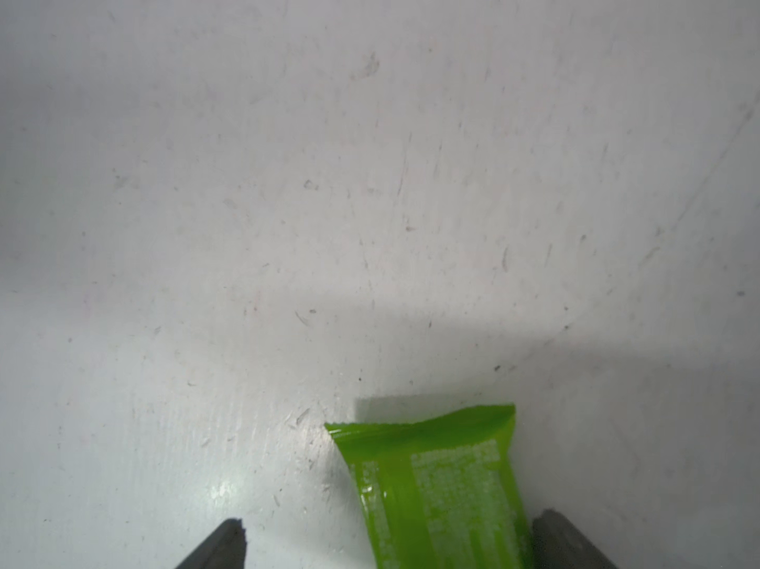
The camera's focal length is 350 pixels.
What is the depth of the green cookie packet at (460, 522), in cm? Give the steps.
Actual size ~ 4.0 cm
Edges: (369, 533), (525, 515)
Size in pixels = sqrt((525 - 369)**2 + (533 - 515)**2) = 157 px
Depth = focal length * actual size / size in pixels = 350 * 4.0 / 157 = 8.9 cm
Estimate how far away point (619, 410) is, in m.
0.09
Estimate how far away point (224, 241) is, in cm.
12.6
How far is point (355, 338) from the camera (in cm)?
11.1
